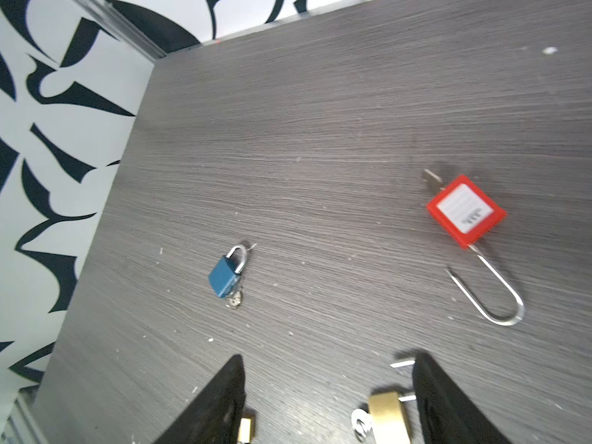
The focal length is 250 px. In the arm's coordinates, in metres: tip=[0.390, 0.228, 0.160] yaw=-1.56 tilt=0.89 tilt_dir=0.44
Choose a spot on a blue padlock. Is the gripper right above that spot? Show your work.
Blue padlock: at (224, 276)
Where the gripper would land: (405, 334)
Gap right in the image ≈ -0.212 m
Gap up in the image ≈ 0.059 m
Image right, in the arm's axes = (cos(yaw), sin(yaw)) = (cos(-1.56), sin(-1.56)) = (0.011, -1.000)
Image up, in the arm's axes = (-sin(yaw), cos(yaw)) = (1.000, 0.011)
Move = gap right × image right + gap up × image up = -0.212 × (0.011, -1.000) + 0.059 × (1.000, 0.011) = (0.057, 0.213) m
Goal = tip + move = (0.390, 0.228) + (0.057, 0.213) = (0.447, 0.441) m
Distance to move = √(0.057² + 0.213²) = 0.220 m
Lined up (within 0.02 m)? 0.220 ≥ 0.02, so no
